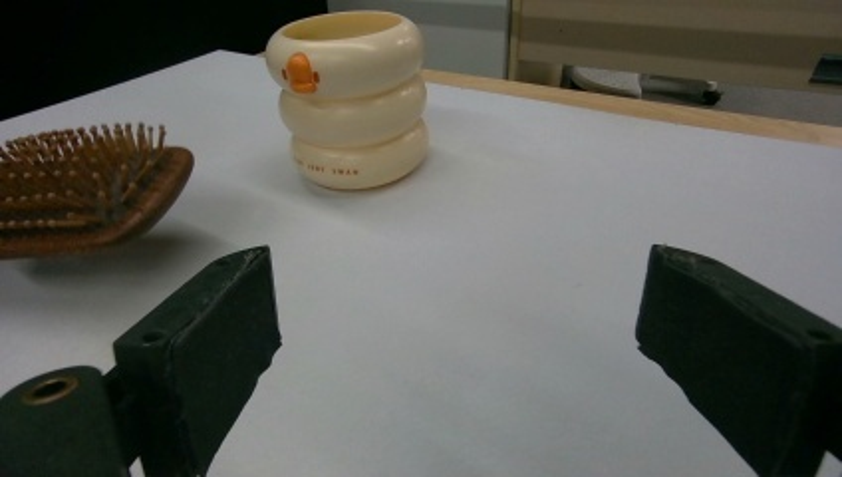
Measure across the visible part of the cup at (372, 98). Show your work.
Actual size ≈ 9.6 cm
Edges: (281, 107), (426, 94)
Size in the image = √((426 − 281)² + (107 − 94)²) = 146 px
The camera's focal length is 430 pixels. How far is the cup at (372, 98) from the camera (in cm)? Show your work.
Distance from the camera = focal length × actual size / size in the image = 430 × 9.6 / 146 = 28.3 cm
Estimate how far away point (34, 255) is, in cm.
21.3
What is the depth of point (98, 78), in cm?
121.0
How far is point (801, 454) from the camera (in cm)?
6.6
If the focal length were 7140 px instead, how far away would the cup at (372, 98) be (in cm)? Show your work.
Distance from the camera = focal length × actual size / size in the image = 7140 × 9.6 / 146 = 469.5 cm
